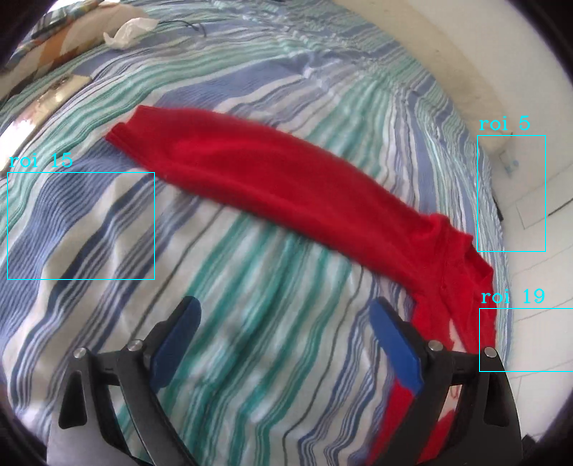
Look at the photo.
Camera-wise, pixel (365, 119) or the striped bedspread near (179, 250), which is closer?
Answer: The striped bedspread near (179, 250).
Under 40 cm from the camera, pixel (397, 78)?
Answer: No.
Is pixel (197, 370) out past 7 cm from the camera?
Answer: Yes.
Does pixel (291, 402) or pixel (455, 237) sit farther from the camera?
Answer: Pixel (455, 237).
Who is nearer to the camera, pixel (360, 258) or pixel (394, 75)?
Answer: Pixel (360, 258).
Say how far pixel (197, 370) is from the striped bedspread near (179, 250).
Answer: Approx. 7.0 cm.
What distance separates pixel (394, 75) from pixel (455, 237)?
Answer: Approx. 98.1 cm.
